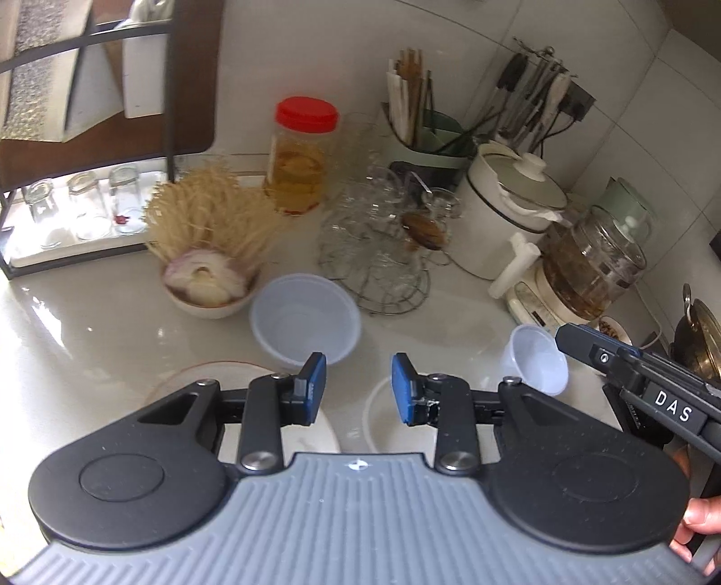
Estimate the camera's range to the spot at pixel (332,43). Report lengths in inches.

16.0 in from the camera.

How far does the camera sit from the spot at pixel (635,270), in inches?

16.3 in, roughly.

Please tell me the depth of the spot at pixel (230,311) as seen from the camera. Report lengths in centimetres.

It's about 32.9 cm away.

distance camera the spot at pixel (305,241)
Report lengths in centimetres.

49.2 cm.

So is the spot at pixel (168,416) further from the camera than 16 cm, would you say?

No.

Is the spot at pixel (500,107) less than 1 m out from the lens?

Yes.

